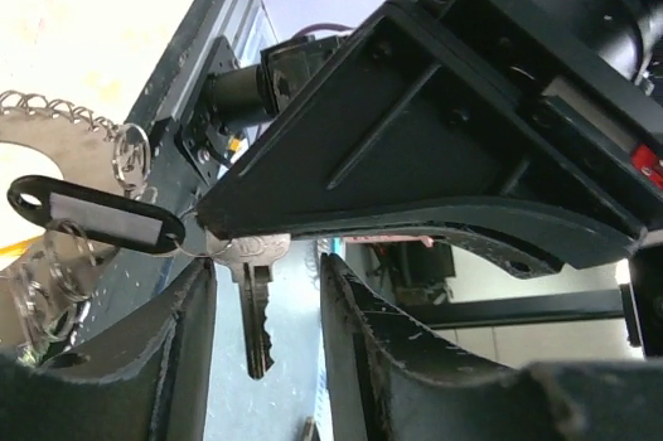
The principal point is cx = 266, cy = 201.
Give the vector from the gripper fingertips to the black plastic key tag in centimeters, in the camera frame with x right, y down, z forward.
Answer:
(-4.1, -1.4, -1.7)
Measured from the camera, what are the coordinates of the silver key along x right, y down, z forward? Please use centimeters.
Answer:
(-0.5, 1.6, 14.2)
